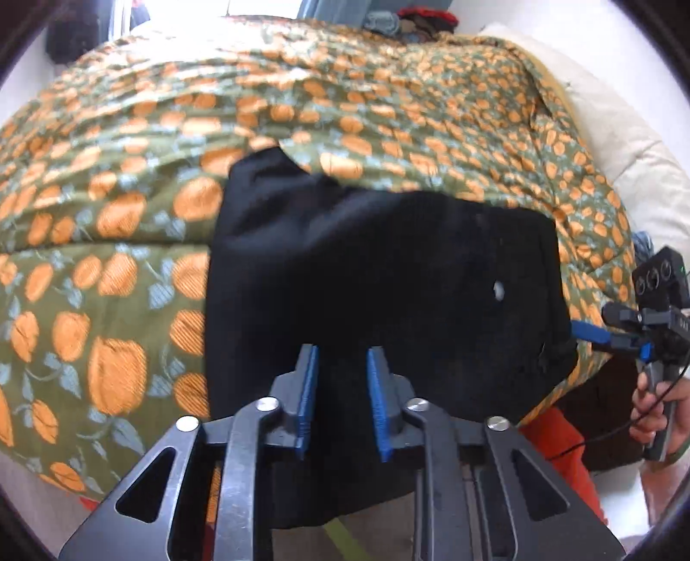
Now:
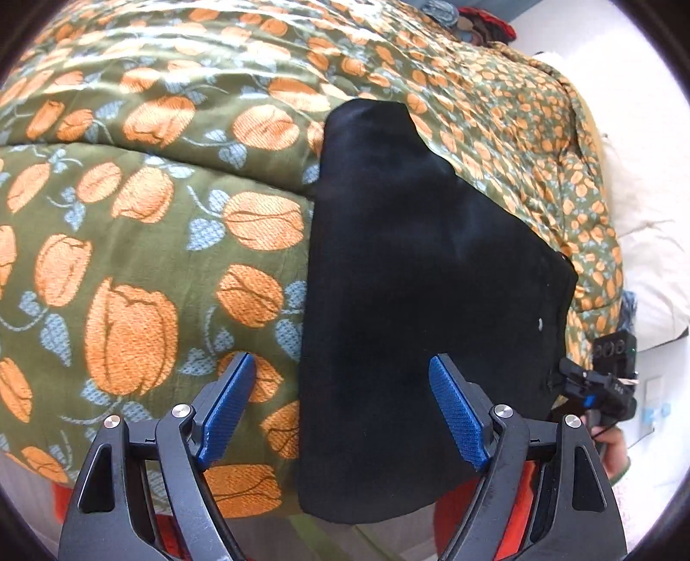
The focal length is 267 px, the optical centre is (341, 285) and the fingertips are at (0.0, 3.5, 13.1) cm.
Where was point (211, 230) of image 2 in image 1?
[165, 291]
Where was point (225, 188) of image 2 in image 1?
[172, 257]
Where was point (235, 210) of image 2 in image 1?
[180, 272]
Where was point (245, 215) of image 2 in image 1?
[187, 274]
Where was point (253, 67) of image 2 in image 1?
[188, 147]
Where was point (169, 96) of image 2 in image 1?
[125, 194]
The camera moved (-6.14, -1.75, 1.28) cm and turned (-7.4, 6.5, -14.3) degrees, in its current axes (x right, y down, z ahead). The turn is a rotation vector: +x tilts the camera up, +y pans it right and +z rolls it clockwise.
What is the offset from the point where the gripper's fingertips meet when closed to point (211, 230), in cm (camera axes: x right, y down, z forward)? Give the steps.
Match in image 1: (165, 291)
Lens distortion: too large to triangulate
Depth by eye: about 11.3 cm
Right of the camera: about -6.1 cm
Down from the camera: about -2.6 cm
From the fingertips = (right, down, depth) - fingertips = (-6.1, -2.6, 11.3) - (0.0, 3.5, 13.1) = (-6.1, -6.1, -1.8) cm
Between the fingers? no
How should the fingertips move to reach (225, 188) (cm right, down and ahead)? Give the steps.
Match in image 1: (172, 257)
Lens distortion: too large to triangulate
Depth by eye: about 12.5 cm
Right of the camera: about -6.1 cm
Down from the camera: about -5.1 cm
From the fingertips = (right, down, depth) - fingertips = (-6.1, -5.1, 12.5) - (0.0, 3.5, 13.1) = (-6.1, -8.6, -0.6) cm
Between the fingers? no
